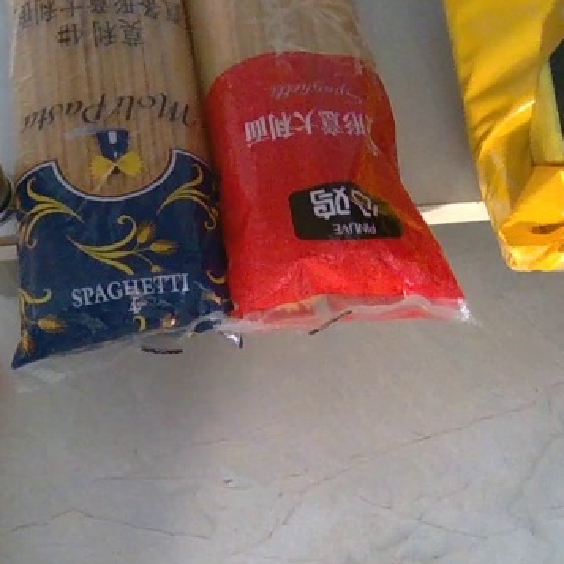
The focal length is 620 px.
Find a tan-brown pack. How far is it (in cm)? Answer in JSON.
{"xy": [114, 231], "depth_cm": 21.2}
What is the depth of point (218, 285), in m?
0.21
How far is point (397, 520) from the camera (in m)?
0.28
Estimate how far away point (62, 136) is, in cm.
22.8
